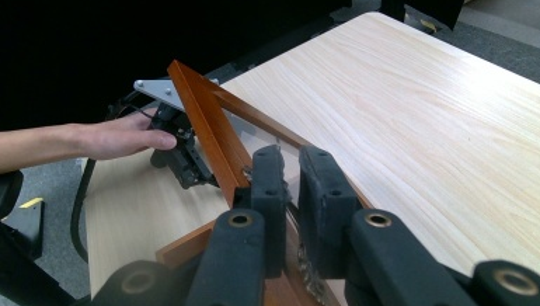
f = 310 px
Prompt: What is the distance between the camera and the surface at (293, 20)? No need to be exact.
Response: The surface at (293, 20) sits about 114 centimetres away.

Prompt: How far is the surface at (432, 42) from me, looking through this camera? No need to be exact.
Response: Estimated at 49 centimetres.

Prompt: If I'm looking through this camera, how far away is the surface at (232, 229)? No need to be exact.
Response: The depth is 7 centimetres.

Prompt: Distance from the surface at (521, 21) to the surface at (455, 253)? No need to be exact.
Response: ~175 centimetres

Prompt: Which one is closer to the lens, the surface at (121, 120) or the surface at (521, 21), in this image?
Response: It looks like the surface at (121, 120) is nearer.

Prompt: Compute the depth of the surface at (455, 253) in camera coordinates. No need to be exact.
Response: Approximately 29 centimetres.

